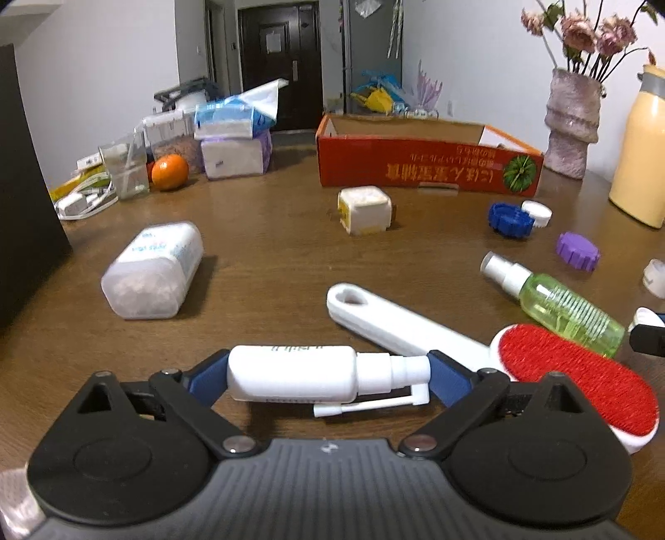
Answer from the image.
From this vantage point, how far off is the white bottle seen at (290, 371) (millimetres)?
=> 128 millimetres
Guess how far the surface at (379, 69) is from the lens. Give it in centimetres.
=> 246.5 centimetres
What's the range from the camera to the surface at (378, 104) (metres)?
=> 2.289 metres
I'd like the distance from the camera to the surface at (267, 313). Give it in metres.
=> 0.216 metres
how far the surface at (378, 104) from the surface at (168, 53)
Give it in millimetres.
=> 1860 millimetres
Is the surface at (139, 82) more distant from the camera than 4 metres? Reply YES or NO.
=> NO
